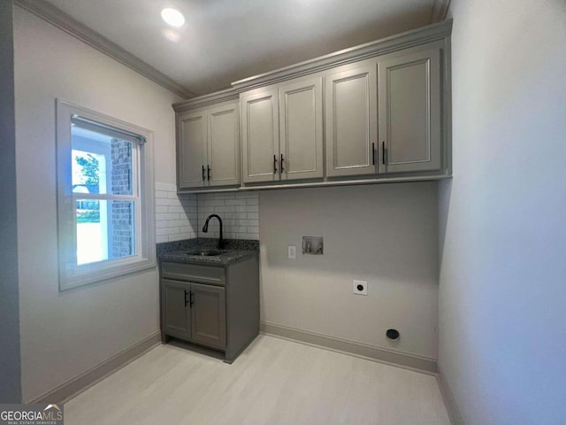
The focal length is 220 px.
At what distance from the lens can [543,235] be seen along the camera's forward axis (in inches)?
24.8

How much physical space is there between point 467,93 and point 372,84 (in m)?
0.63

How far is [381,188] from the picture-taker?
6.48ft

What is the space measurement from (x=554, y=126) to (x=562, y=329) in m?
0.53

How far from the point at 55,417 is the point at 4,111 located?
1.96m

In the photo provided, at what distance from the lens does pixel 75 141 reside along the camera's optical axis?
1763mm

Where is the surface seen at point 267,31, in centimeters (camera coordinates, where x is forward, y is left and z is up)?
(173, 12, 141)

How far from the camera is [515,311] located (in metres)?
0.77

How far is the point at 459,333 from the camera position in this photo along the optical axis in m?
1.30

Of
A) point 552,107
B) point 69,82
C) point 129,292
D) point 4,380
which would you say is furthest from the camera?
point 129,292

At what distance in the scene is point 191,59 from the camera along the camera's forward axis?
80.9 inches

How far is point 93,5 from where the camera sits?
4.89 ft

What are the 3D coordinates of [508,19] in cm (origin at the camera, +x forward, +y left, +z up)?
(78, -80, 68)

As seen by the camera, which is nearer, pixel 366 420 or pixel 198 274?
pixel 366 420

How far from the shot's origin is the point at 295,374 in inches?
71.9

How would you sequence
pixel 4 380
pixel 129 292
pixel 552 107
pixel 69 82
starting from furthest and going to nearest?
pixel 129 292, pixel 69 82, pixel 4 380, pixel 552 107

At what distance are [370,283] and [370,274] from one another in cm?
9

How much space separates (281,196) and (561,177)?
195 cm

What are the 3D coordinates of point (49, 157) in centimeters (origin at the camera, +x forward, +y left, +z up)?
(153, 161, 38)

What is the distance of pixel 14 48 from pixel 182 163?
4.33 feet

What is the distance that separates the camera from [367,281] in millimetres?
2037

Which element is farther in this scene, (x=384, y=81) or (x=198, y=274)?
(x=198, y=274)

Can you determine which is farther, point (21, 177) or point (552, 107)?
point (21, 177)
